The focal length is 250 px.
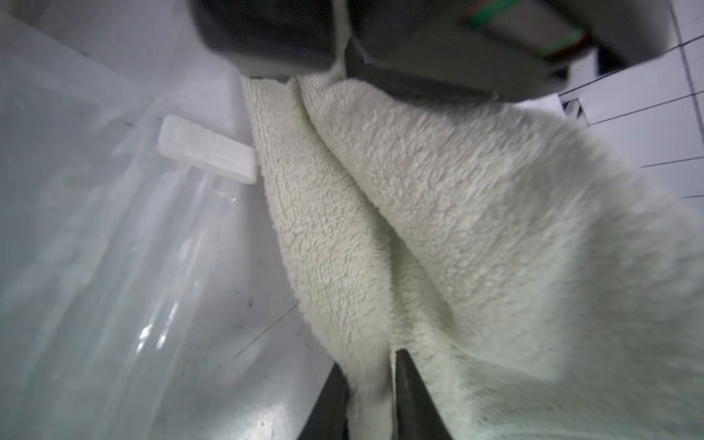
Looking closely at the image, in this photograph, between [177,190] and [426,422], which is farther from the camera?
[177,190]

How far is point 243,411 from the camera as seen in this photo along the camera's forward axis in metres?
0.10

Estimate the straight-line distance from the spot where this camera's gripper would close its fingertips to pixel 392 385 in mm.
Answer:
15

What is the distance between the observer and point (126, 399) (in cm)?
8.1

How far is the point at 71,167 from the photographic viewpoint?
7.7cm

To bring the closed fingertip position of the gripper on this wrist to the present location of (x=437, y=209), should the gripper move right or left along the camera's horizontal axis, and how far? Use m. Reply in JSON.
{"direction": "right", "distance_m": 0.022}

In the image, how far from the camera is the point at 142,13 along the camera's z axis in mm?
88

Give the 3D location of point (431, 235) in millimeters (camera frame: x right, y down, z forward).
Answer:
(21, 4, 74)

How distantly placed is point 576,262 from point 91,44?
6.13 inches

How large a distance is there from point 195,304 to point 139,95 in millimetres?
73

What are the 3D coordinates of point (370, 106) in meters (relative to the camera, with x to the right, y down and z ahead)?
(0.003, -0.035, 0.080)

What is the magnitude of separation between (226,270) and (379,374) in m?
0.07

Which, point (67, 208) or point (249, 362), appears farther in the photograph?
point (249, 362)

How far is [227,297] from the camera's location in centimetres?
9.9

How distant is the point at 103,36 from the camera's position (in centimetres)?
8.2

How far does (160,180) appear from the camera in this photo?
8.8 cm

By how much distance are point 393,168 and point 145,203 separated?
86 mm

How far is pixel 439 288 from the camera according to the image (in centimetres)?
7.9

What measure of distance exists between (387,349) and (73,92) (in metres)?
0.13

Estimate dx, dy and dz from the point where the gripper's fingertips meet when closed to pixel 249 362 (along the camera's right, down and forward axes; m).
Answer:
(-0.046, 0.004, 0.006)

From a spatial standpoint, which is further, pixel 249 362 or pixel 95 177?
pixel 249 362

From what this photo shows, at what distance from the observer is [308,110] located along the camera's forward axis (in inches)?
3.66

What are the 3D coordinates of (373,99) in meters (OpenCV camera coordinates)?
(0.004, -0.036, 0.080)

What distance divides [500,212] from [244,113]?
0.10 metres
